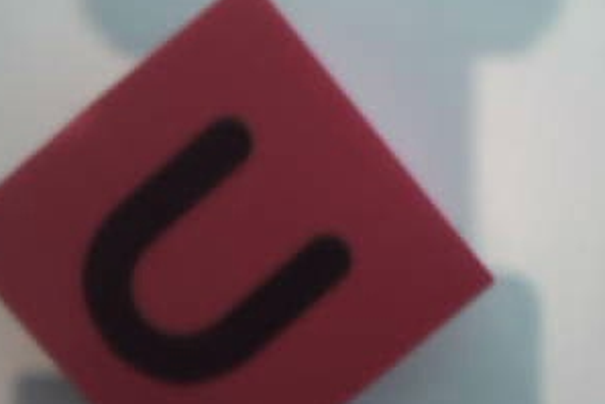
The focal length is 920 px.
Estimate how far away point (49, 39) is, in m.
0.172
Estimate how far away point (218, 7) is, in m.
0.119
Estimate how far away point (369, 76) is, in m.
0.172
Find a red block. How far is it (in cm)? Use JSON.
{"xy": [221, 251], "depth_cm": 11.9}
